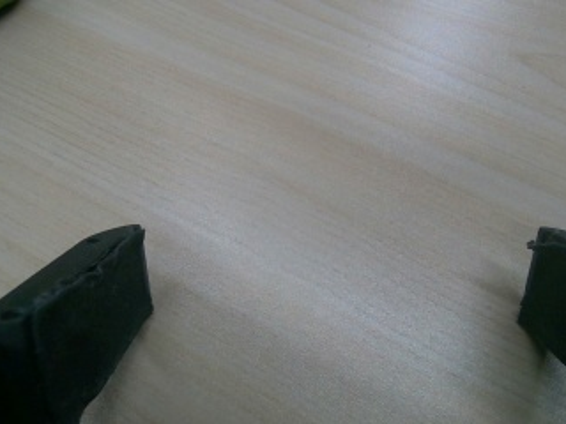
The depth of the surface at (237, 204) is 112 mm.
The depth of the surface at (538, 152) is 117 mm.
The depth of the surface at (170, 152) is 121 mm.
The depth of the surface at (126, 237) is 76 mm.
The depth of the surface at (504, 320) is 95 mm.
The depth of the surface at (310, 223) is 109 mm.
